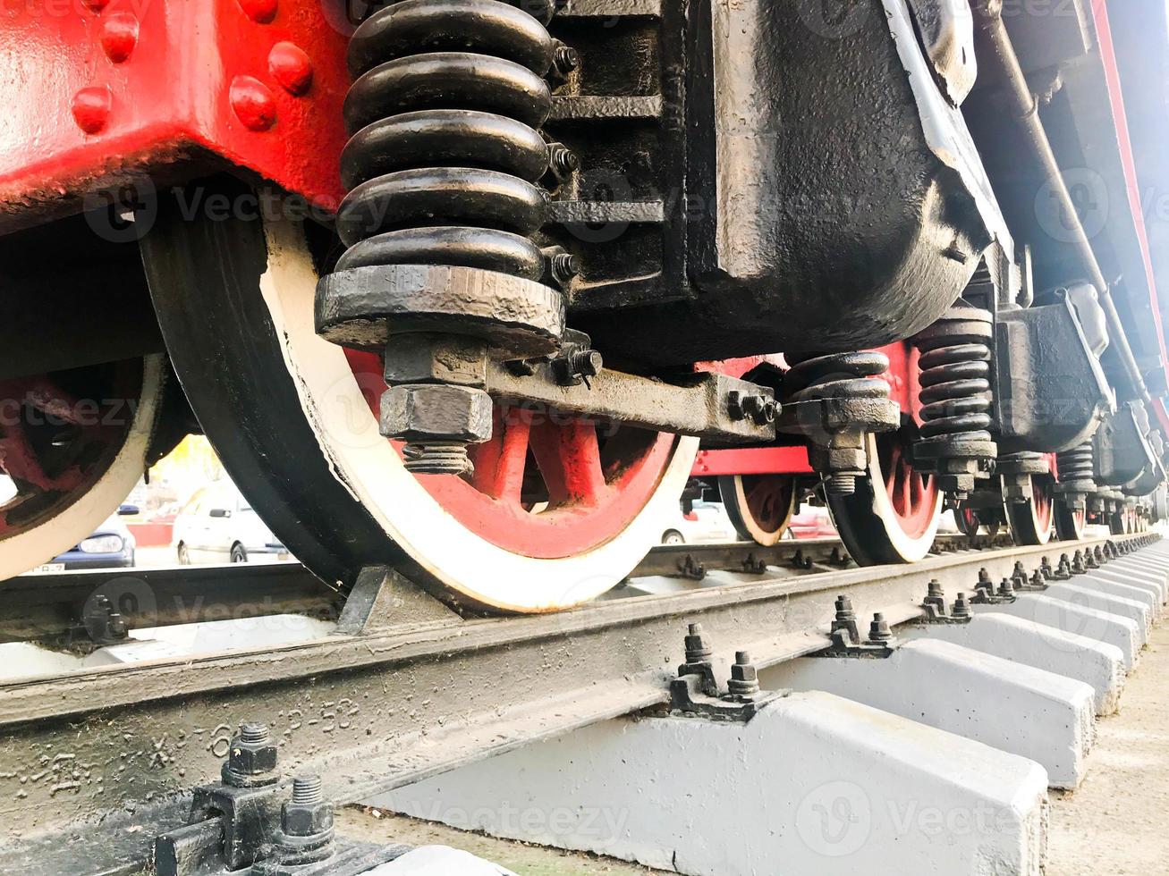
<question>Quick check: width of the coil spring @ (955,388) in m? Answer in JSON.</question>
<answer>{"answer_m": 0.18}</answer>
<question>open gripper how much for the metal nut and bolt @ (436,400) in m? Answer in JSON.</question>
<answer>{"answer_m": 0.12}</answer>
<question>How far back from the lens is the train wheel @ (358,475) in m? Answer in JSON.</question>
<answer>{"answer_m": 1.62}</answer>
